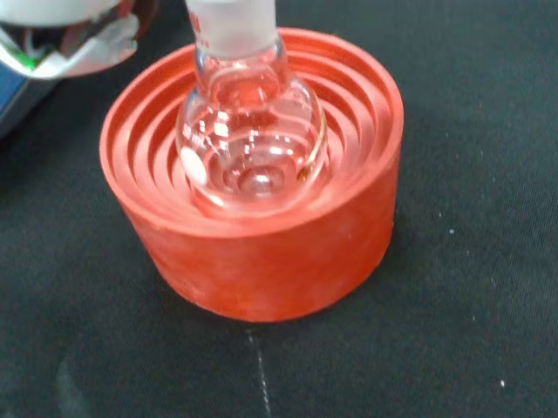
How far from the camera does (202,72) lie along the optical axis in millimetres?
152

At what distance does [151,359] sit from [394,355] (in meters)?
0.077

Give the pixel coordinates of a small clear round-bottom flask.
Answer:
(252, 131)

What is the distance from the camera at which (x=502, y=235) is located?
0.187m

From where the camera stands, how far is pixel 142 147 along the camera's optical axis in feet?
0.581

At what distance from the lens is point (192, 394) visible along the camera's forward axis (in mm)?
164

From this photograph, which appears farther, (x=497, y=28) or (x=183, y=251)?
(x=497, y=28)

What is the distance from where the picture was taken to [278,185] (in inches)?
6.49

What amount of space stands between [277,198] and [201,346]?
54 millimetres

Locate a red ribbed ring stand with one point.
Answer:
(262,253)

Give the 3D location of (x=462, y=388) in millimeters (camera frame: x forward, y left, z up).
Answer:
(156, -53, -52)

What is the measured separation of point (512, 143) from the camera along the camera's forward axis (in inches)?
8.36

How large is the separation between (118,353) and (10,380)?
3.5 centimetres

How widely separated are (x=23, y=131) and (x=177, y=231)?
0.147 m

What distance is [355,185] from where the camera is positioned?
14.7cm

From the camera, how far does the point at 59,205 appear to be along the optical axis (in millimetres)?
219

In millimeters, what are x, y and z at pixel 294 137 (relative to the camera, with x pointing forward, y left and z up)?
(163, -4, 22)

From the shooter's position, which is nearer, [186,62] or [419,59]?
[186,62]

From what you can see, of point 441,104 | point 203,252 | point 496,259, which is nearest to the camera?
point 203,252
